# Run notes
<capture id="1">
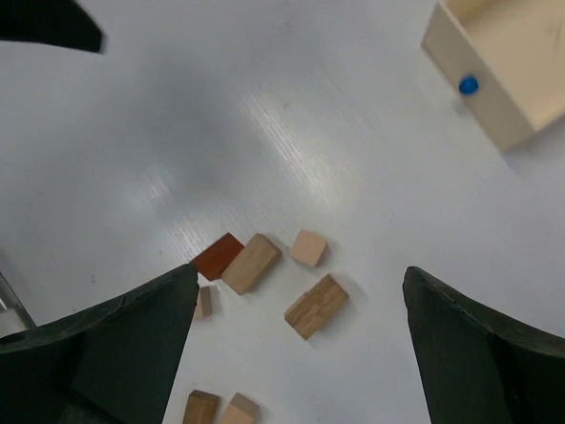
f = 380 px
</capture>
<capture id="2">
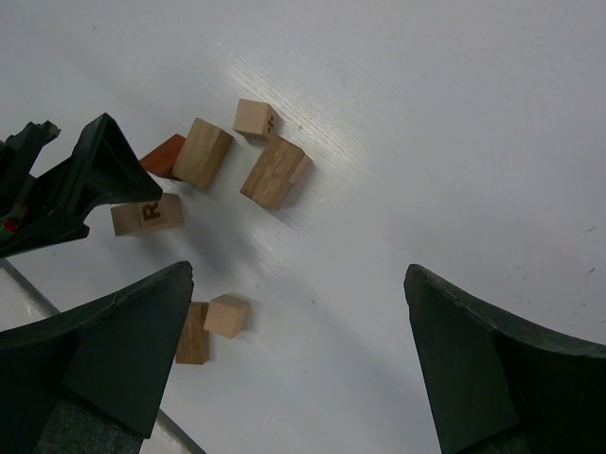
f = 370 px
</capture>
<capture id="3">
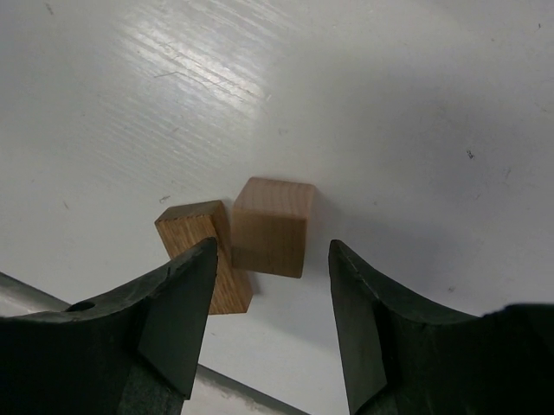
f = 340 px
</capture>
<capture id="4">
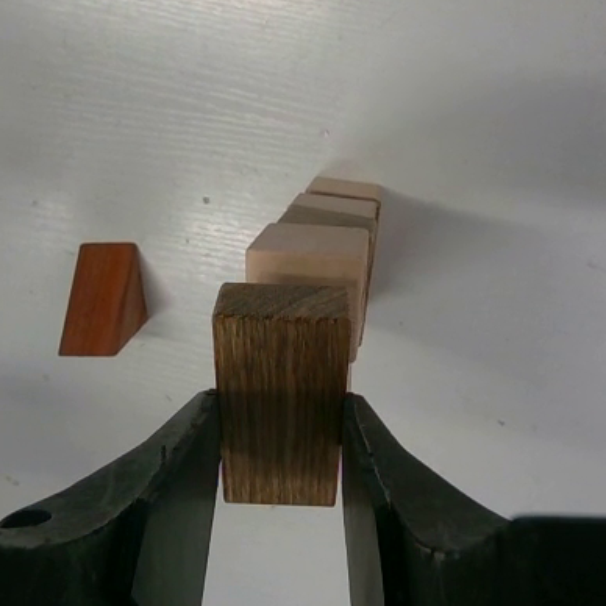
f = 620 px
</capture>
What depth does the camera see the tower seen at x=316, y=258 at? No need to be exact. About 15 centimeters
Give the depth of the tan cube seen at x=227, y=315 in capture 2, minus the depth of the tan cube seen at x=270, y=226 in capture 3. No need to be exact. 21 centimeters
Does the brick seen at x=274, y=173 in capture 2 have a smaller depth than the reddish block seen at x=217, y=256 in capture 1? Yes
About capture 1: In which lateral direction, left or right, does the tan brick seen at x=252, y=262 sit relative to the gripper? Left
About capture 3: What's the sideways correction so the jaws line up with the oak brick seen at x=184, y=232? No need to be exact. Left: 4 centimeters
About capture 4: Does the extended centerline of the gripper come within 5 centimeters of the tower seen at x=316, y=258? Yes
